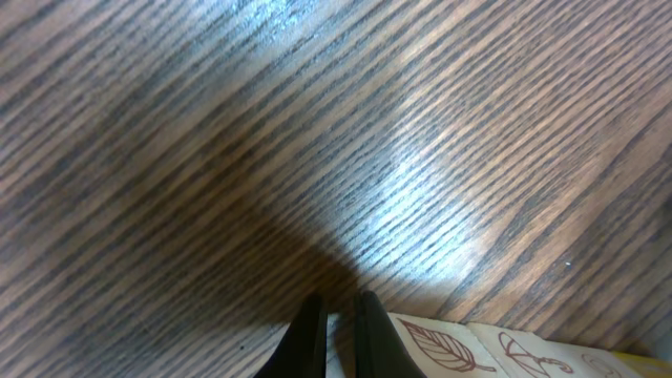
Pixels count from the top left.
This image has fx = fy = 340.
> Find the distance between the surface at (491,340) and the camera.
4.1 in
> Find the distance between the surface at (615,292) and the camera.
4.6 in
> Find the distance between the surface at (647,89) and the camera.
3.9 in
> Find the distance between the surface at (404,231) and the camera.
3.8 in
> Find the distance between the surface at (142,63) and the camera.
2.9 in
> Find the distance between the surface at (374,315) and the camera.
3.1 in
